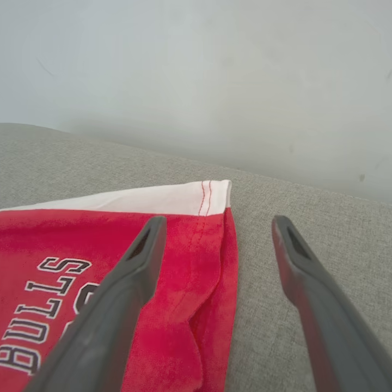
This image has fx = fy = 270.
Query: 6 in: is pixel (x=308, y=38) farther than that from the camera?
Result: yes
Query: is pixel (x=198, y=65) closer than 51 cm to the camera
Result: yes
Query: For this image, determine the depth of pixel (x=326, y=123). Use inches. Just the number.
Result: 10.3
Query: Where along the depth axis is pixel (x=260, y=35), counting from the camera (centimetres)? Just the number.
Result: 23.6
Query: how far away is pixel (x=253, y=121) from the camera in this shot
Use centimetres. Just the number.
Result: 31.0
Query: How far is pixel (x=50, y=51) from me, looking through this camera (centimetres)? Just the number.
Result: 43.2
